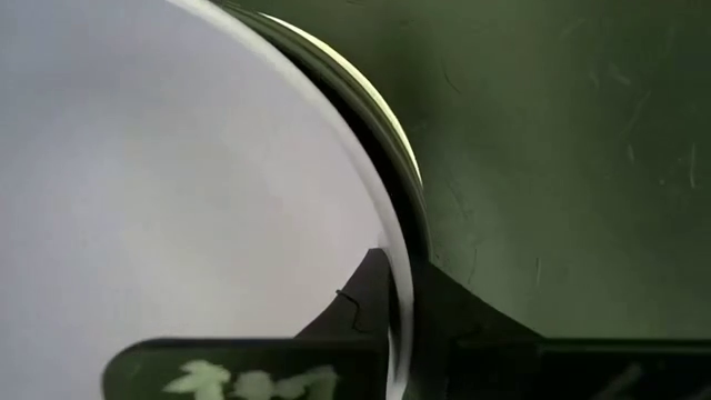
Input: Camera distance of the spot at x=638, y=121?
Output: around 0.171 m
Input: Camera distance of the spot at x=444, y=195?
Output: around 0.190 m
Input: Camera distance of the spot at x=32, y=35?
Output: around 0.104 m
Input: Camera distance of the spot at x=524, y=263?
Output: around 0.201 m
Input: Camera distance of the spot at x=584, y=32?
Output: around 0.159 m
